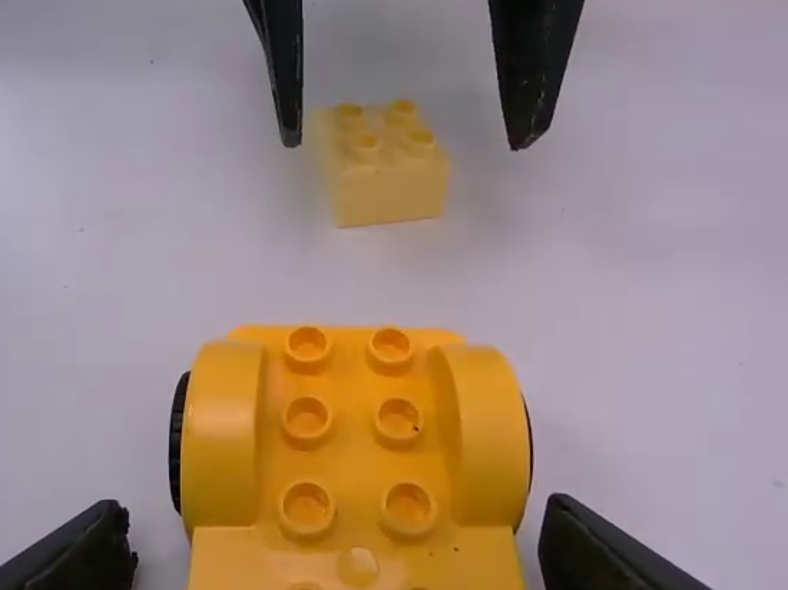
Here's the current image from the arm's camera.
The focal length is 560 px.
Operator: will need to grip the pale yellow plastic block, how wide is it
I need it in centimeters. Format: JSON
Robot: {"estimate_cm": 4}
